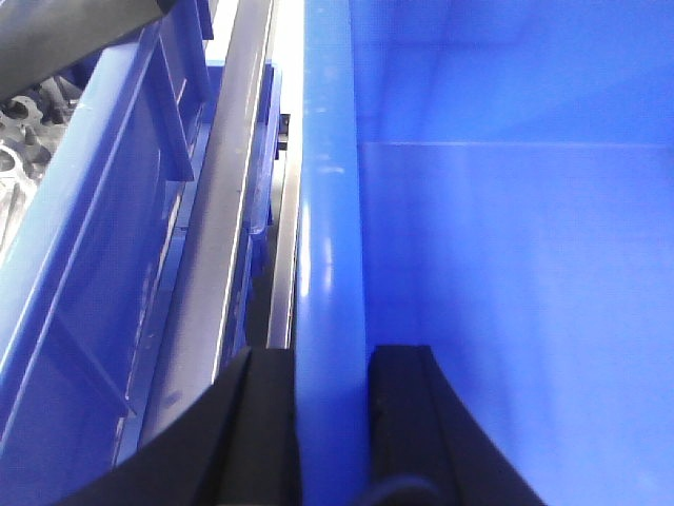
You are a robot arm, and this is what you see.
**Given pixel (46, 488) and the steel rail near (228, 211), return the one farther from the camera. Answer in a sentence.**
Of pixel (46, 488) and the steel rail near (228, 211), the more distant from the viewpoint is the steel rail near (228, 211).

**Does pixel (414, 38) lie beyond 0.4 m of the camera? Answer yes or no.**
No.

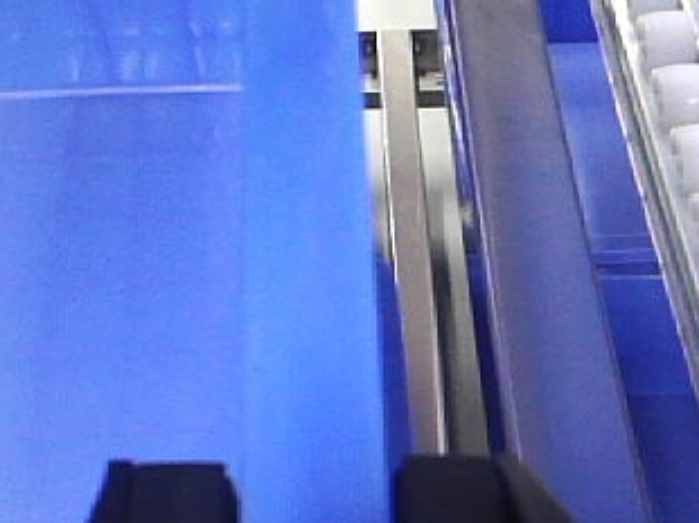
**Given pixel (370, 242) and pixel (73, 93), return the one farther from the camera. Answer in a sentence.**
Of pixel (370, 242) and pixel (73, 93), the more distant from the viewpoint is pixel (73, 93).

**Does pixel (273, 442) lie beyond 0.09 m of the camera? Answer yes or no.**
Yes.

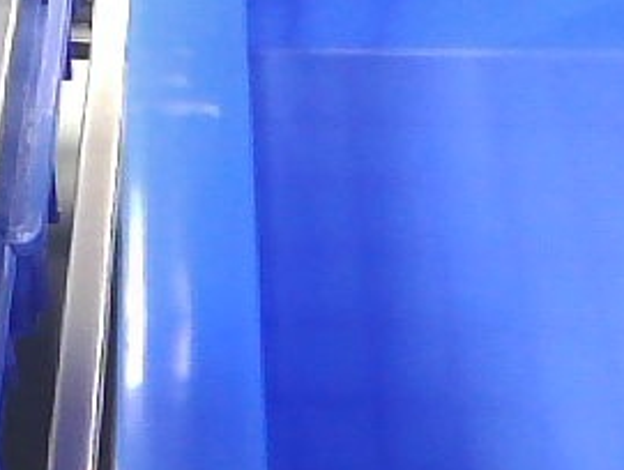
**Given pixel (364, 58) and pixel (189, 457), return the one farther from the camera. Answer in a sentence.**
Of pixel (364, 58) and pixel (189, 457), the more distant from the viewpoint is pixel (364, 58).

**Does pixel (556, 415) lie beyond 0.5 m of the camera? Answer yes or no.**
No.

